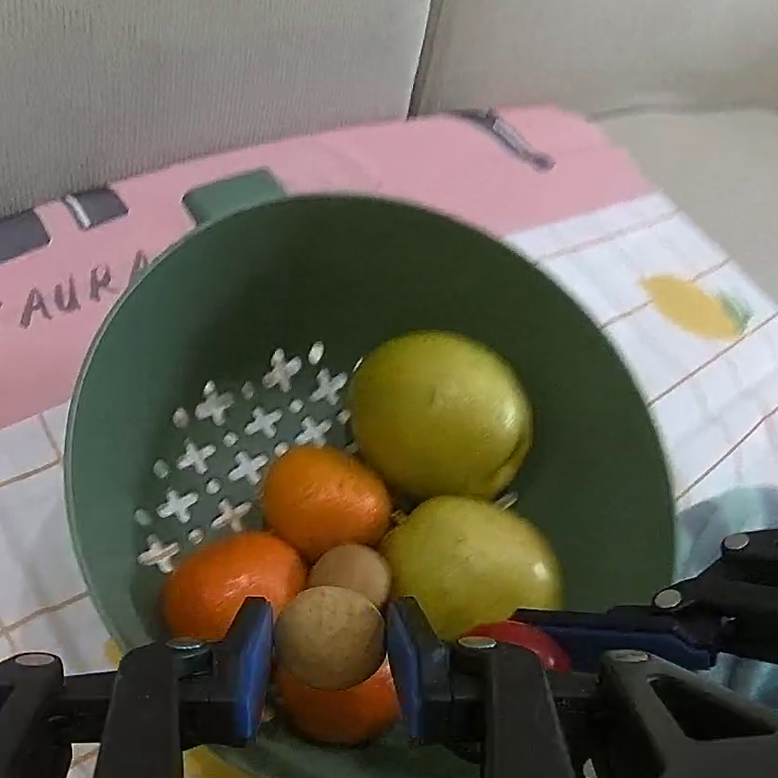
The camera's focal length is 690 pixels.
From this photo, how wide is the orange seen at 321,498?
1.6 inches

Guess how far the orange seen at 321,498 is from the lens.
8.6 inches

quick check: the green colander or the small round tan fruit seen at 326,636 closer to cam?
the small round tan fruit

